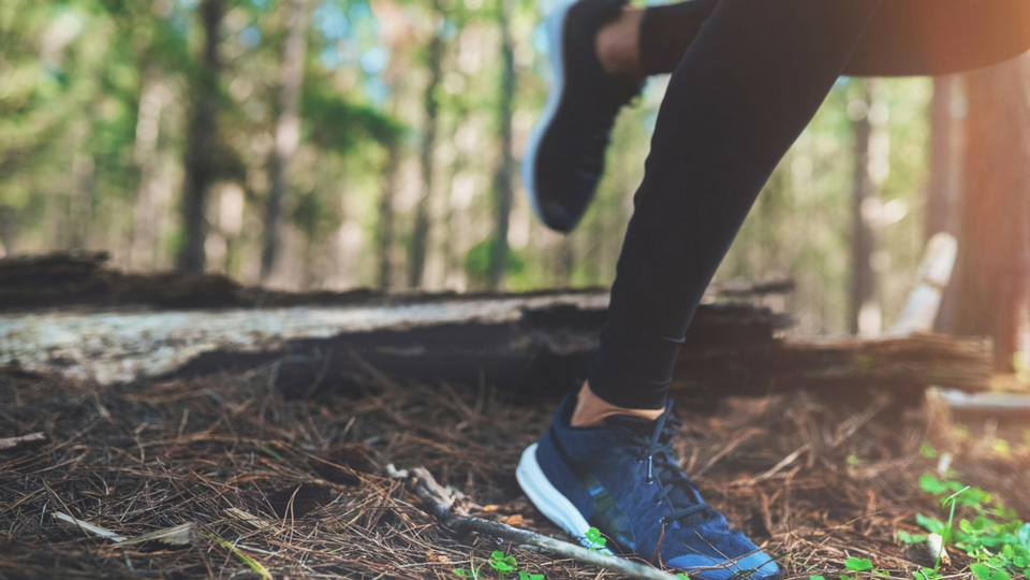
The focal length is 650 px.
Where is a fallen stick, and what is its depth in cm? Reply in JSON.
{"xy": [170, 536], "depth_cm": 56.2}
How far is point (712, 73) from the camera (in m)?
0.633
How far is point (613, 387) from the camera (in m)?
0.722
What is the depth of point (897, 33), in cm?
82.9
